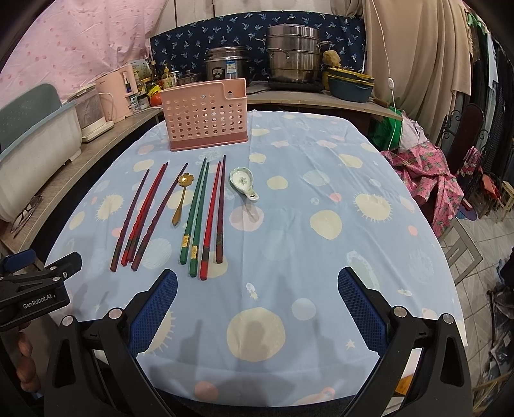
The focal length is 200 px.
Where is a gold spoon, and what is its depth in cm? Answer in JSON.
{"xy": [181, 199], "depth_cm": 29.6}
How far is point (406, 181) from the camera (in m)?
0.724
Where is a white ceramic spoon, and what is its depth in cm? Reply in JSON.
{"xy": [246, 183], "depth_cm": 31.4}
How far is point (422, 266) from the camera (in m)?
0.191
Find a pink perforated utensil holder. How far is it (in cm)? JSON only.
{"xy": [206, 117], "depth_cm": 37.4}
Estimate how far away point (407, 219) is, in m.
0.251
